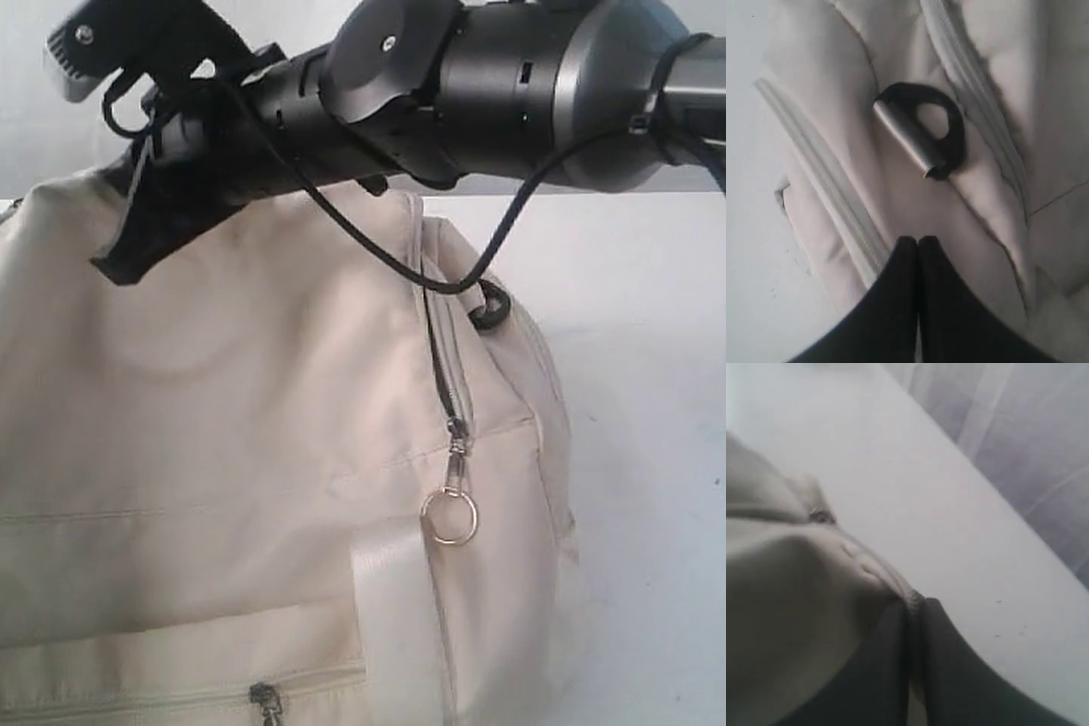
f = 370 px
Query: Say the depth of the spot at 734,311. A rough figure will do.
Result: 358 millimeters
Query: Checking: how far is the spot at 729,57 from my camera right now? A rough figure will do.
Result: 410 millimeters
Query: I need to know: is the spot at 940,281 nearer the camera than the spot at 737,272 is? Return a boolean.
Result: true
